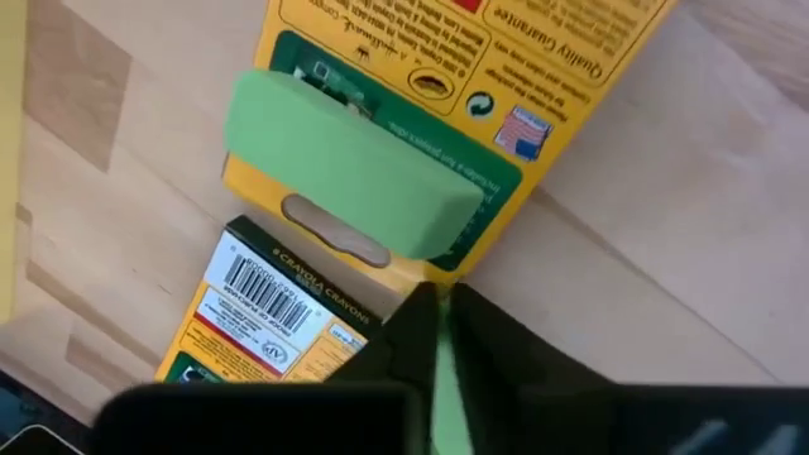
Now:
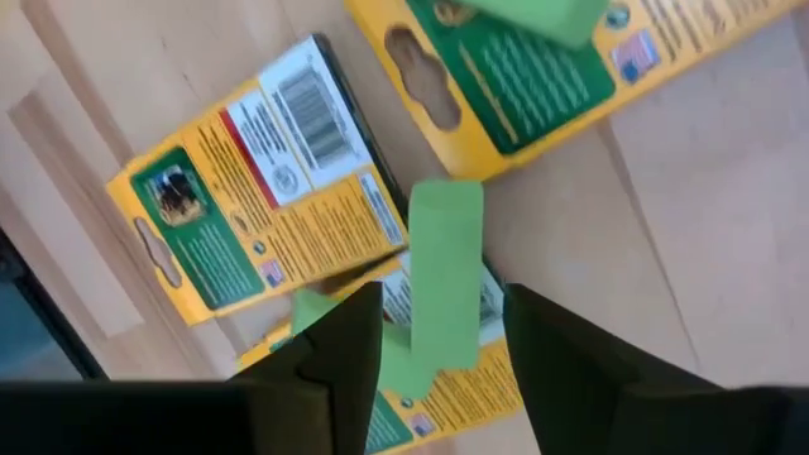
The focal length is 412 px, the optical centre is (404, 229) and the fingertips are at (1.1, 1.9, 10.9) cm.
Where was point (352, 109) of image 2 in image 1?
[292, 276]
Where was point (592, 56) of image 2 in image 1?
[475, 148]
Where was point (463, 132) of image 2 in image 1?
[398, 263]
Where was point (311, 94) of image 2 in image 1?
[254, 278]
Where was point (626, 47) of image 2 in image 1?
[507, 129]
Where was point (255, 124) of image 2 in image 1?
[225, 315]
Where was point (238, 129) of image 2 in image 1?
[215, 324]
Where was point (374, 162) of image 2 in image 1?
[334, 313]
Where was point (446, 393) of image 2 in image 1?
out of view
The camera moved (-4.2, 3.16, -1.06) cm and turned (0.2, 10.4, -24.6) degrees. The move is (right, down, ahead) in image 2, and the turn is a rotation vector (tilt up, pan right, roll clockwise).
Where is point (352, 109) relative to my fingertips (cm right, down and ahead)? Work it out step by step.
Match in image 1: (292, 276)
Lens distortion: small
Corrected for the turn = (292, 276) rotated by (-0.2, -10.4, 24.6) degrees = (198, 210)
Shift in x = 198 − 352 = -154 px
Pixels from centre = 198 − 404 = -206 px
Depth = (focal length × move right − pixels from centre × move ahead) / shift = (412 × (-4.2) − (-206) × (-1.06)) / (-154) = (-1730.4 − 218.36) / (-154) = -1948.76 / (-154) = 12.7 cm
Right of the camera = (x − centre x) × depth / focal length = (352 − 404) × 12.7 / 412 = -1.6 cm
Down from the camera = (y − centre y) × depth / focal length = (109 − 229) × 12.7 / 412 = -3.7 cm
From the fingertips = (right, down, depth) − fingertips = (-1.6, -3.7, 12.7) − (1.1, 1.9, 10.9) = (-2.7, -5.6, 1.8) cm
Would closing now pinch that exact spot? no
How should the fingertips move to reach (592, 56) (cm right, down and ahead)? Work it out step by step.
Match in image 1: (475, 148)
Lens distortion: small
Corrected for the turn = (475, 148) rotated by (-0.2, -10.4, 24.6) degrees = (428, 172)
Shift in x = 428 − 592 = -164 px
Pixels from centre = 428 − 404 = 24 px
Depth = (focal length × move right − pixels from centre × move ahead) / shift = (412 × (-4.2) − 24 × (-1.06)) / (-164) = (-1730.4 − (-25.44)) / (-164) = -1704.96 / (-164) = 10.4 cm
Right of the camera = (x − centre x) × depth / focal length = (592 − 404) × 10.4 / 412 = 4.7 cm
Down from the camera = (y − centre y) × depth / focal length = (56 − 229) × 10.4 / 412 = -4.4 cm
From the fingertips = (right, down, depth) − fingertips = (4.7, -4.4, 10.4) − (1.1, 1.9, 10.9) = (3.6, -6.3, -0.5) cm
Would closing now pinch that exact spot? no
